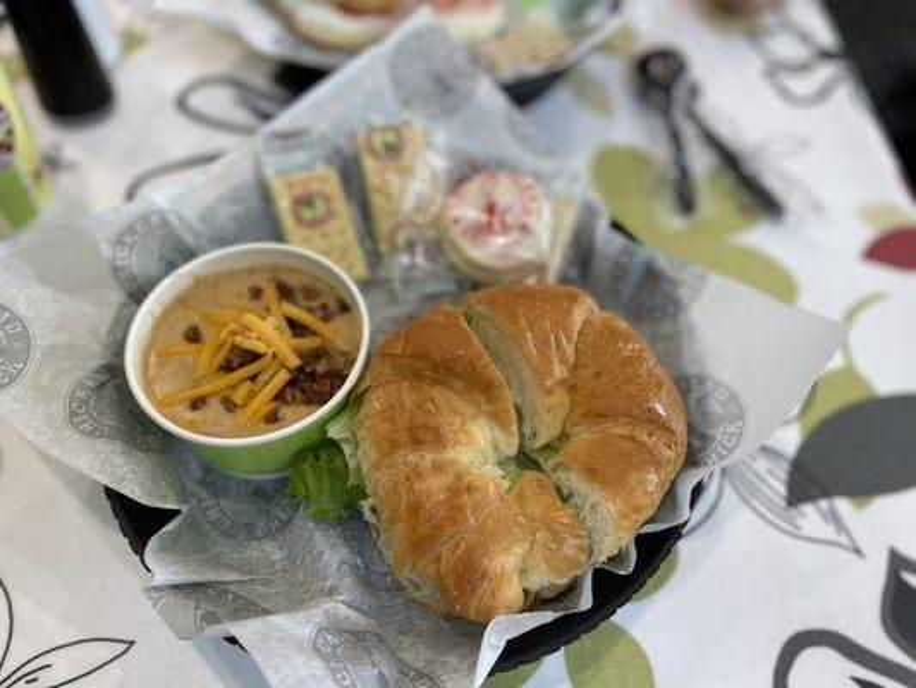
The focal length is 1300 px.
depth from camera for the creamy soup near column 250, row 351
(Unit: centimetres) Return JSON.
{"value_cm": 51.4}
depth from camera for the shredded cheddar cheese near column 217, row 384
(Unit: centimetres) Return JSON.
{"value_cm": 50.9}
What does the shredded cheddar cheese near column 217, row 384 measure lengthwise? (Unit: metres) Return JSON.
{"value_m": 0.047}
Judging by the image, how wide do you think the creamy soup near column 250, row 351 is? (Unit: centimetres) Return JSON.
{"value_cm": 8.8}
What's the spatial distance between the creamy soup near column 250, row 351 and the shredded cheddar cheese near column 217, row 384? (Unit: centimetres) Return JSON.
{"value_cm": 1.8}
